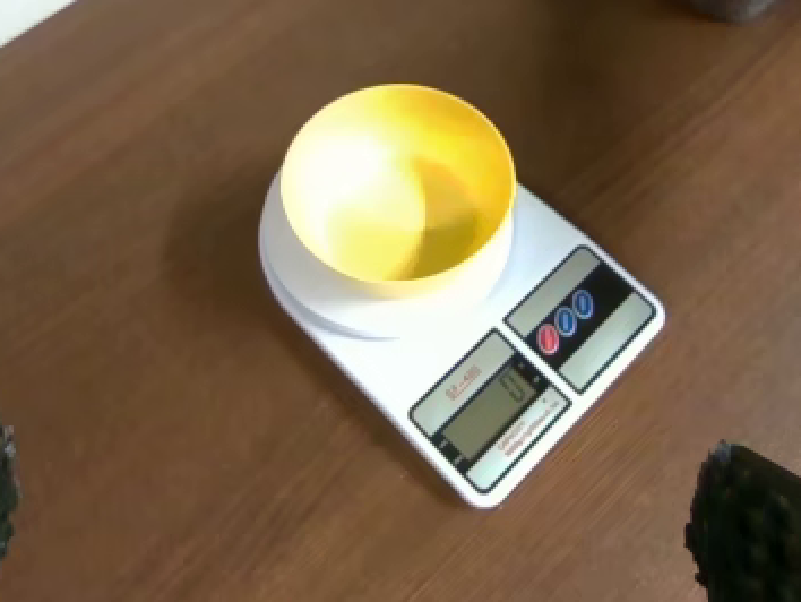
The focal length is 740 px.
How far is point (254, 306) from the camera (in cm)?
43.8
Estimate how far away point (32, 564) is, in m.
0.373
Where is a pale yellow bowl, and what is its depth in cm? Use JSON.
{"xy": [397, 179], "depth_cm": 42.5}
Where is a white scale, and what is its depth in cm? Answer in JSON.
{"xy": [483, 363], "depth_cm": 38.8}
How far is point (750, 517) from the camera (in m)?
0.087
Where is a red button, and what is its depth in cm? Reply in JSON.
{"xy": [548, 338], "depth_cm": 39.5}
